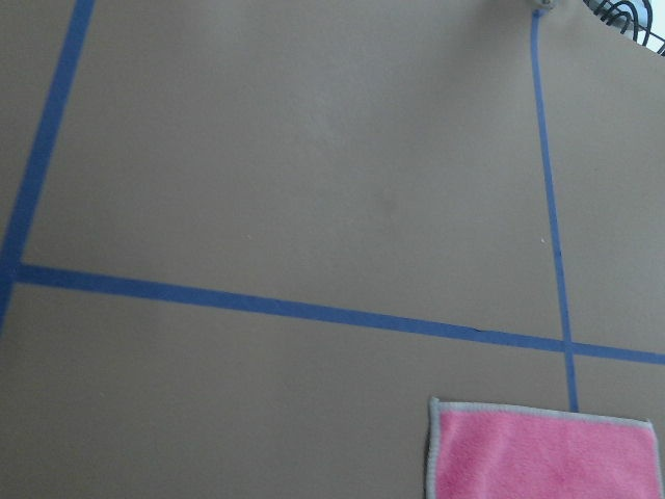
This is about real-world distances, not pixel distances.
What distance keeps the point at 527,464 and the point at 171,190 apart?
12.22 inches

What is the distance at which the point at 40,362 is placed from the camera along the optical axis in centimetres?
23.4

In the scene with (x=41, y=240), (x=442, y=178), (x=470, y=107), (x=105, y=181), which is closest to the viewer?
(x=41, y=240)

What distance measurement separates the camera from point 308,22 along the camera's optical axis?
0.369m

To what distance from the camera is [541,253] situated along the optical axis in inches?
16.51

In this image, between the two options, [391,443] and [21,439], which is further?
[391,443]

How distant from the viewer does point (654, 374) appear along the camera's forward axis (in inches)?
17.57

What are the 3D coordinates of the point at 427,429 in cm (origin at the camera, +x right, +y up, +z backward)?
(6.4, -11.9, -32.3)

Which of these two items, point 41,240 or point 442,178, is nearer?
point 41,240

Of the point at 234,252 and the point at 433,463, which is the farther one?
the point at 433,463

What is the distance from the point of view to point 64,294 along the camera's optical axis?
0.247m

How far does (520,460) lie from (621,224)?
274 mm

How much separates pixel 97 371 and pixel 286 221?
0.458 ft

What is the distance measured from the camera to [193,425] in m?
0.259

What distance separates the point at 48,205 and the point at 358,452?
0.744ft

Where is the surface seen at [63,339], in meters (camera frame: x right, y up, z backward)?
(-0.134, -0.044, -0.241)

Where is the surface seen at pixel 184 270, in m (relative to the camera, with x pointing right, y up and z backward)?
(-0.085, -0.011, -0.278)

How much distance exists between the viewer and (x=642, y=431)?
1.363ft

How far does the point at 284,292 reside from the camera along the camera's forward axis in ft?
0.992

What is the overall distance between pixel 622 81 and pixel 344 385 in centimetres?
50.5

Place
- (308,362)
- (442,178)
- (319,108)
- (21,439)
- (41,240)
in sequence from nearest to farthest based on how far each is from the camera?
1. (21,439)
2. (41,240)
3. (308,362)
4. (319,108)
5. (442,178)

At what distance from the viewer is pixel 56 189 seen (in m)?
0.258

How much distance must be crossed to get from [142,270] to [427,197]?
0.217 m
